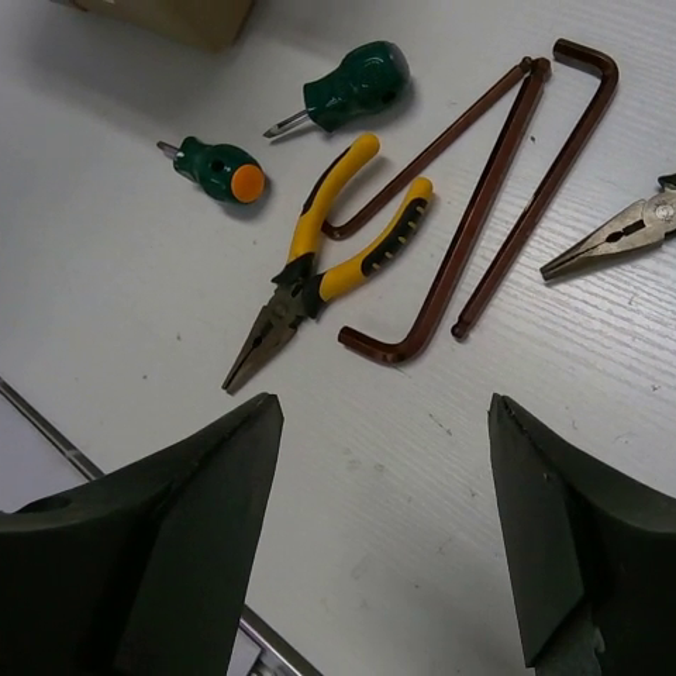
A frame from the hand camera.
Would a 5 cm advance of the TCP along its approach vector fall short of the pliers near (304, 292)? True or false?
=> True
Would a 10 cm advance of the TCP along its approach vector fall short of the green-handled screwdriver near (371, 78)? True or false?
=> True
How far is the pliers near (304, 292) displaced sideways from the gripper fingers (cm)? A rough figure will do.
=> Left: 5 cm
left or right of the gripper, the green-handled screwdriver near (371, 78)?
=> Left
